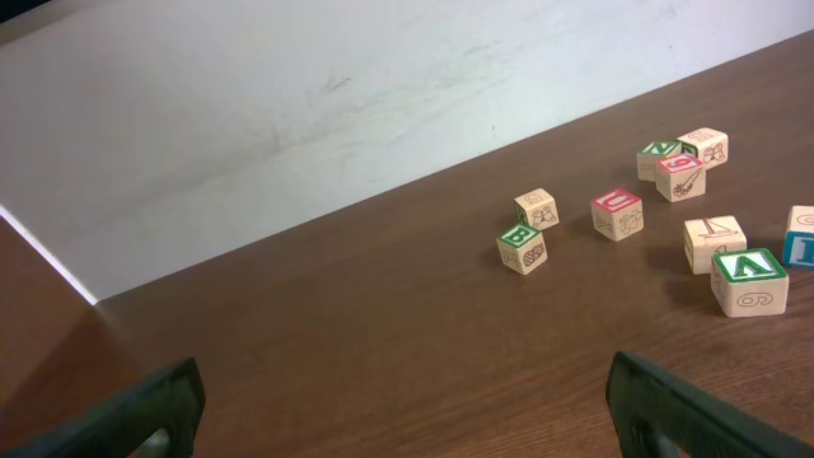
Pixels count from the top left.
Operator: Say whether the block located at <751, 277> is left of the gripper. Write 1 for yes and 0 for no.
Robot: 0
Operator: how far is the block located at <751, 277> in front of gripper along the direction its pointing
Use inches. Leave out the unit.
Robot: 5.5
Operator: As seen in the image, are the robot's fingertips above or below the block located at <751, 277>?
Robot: below
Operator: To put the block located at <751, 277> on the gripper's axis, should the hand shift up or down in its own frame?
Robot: down
